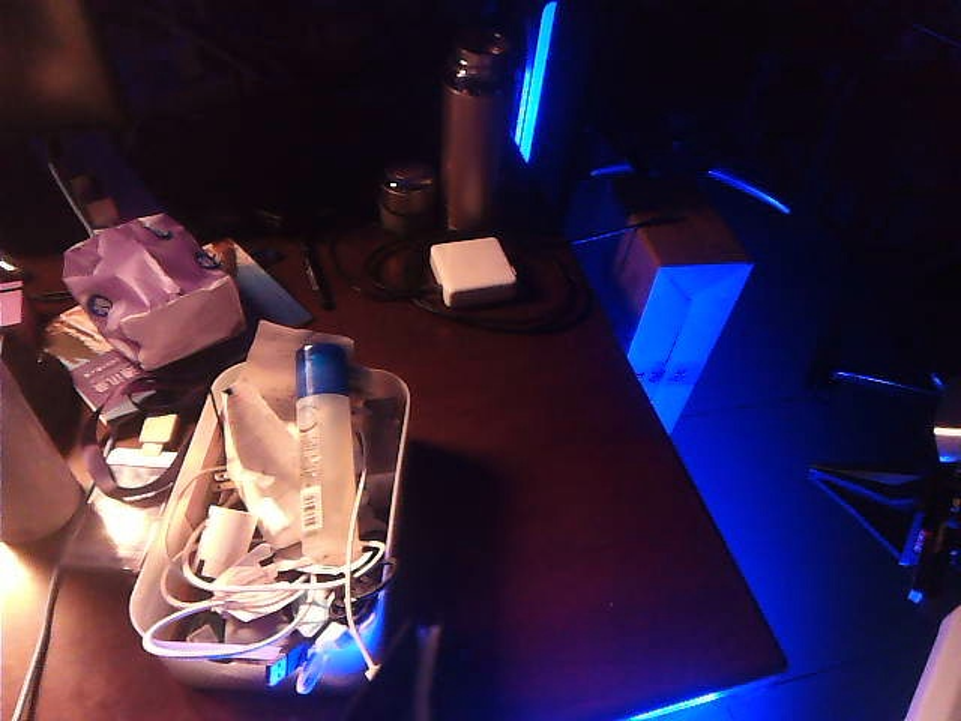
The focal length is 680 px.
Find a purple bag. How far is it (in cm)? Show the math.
Location: (158, 296)
Edges: (121, 226), (185, 355)
Size in pixels = √((185 − 121)² + (355 − 226)²) = 144 px
Actual size ≈ 13.2 cm
Distance = focal length × actual size / size in pixels = 680 × 13.2 / 144 = 62.3 cm
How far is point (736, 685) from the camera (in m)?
0.494
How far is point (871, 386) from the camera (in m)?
1.740
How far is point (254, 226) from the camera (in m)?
0.768
